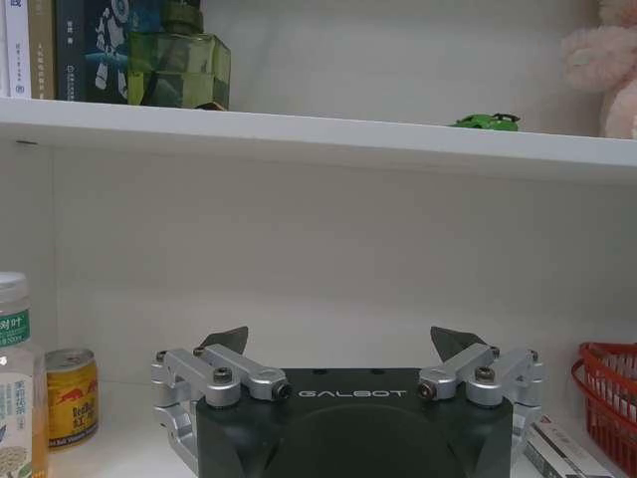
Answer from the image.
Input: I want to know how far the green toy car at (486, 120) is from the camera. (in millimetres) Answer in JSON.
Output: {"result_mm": 329}
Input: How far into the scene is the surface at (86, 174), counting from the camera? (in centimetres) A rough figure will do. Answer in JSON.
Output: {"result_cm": 52}
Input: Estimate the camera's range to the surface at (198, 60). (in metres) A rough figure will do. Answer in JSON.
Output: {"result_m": 0.38}
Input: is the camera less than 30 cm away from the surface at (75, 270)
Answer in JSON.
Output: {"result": false}
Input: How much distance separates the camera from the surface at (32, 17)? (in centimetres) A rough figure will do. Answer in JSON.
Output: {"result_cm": 32}
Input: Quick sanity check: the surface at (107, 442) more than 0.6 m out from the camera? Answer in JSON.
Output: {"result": false}
